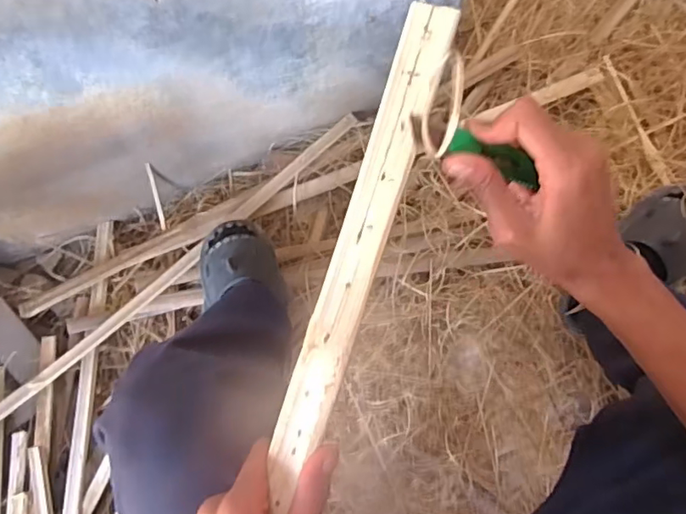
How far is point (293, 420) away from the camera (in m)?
0.36

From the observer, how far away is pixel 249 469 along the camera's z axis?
36.5cm

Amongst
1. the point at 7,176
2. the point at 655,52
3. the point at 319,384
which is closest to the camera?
the point at 319,384

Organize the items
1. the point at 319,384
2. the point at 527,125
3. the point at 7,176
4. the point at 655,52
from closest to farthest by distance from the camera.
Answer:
the point at 527,125 < the point at 319,384 < the point at 7,176 < the point at 655,52

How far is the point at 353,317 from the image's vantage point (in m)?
0.35

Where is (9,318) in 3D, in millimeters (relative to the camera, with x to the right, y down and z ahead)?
(-595, 111, 1003)

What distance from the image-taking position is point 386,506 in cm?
85.3

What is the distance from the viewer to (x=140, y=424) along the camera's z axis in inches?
16.50

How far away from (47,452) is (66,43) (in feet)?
2.07

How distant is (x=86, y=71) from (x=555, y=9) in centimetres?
82.8

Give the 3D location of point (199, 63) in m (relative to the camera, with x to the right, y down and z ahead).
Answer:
(-0.204, -0.276, 0.789)

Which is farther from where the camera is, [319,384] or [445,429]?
[445,429]

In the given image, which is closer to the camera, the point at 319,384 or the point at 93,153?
the point at 319,384

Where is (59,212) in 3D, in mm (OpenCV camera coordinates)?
(-512, -81, 1011)

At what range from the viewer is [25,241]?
40.51 inches

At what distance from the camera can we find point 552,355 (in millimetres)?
906

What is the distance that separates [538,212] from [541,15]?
0.85 m

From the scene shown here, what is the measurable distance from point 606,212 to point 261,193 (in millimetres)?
738

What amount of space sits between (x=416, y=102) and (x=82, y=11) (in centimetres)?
50.5

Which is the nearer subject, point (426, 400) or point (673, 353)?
point (673, 353)

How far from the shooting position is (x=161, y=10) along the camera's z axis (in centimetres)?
69.0

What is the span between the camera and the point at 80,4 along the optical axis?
643 mm

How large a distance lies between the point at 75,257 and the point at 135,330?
201 millimetres
